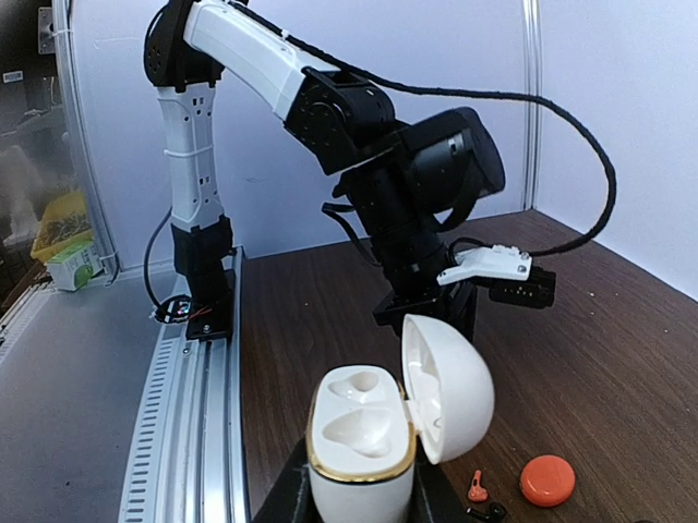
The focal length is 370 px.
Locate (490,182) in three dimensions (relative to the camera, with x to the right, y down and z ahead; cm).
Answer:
(9.2, -5.2, 23.7)

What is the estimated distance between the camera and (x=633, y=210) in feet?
1.89

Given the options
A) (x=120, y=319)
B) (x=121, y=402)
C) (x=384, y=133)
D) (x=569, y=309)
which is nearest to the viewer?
(x=384, y=133)

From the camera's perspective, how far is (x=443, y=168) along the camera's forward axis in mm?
244

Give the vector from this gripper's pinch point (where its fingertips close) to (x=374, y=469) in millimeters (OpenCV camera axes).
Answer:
(2, -17, -33)

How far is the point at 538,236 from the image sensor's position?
70.5 cm

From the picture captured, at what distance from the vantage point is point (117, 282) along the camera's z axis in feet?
2.15

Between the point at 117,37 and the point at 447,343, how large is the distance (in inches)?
30.61

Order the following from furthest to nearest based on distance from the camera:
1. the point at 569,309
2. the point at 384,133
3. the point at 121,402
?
the point at 569,309 > the point at 121,402 > the point at 384,133

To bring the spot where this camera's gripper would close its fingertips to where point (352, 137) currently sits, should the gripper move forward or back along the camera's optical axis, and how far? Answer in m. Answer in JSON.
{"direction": "forward", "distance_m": 0.171}

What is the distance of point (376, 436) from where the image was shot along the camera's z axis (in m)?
0.07

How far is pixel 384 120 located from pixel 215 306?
1.279 ft

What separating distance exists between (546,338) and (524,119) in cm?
60.9

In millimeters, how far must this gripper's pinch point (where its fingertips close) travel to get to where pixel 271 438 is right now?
284

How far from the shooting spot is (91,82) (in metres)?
0.53

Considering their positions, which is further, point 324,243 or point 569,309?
point 324,243

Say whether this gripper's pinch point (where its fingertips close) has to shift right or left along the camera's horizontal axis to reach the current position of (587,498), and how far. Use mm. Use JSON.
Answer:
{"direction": "right", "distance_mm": 199}

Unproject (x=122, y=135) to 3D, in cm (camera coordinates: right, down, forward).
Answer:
(-45.2, -24.1, 59.7)

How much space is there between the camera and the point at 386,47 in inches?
26.02

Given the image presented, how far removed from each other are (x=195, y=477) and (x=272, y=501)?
304 millimetres

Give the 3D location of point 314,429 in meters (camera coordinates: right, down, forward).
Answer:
(-0.008, 0.035, 0.071)

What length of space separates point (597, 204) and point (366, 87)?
2.093ft

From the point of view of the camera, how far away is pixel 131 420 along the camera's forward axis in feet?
1.13

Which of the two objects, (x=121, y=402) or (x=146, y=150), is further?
(x=146, y=150)

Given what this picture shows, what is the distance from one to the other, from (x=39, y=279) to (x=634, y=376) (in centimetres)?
118.6

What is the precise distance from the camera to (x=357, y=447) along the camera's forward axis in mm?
68

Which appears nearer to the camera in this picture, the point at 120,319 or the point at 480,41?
the point at 120,319
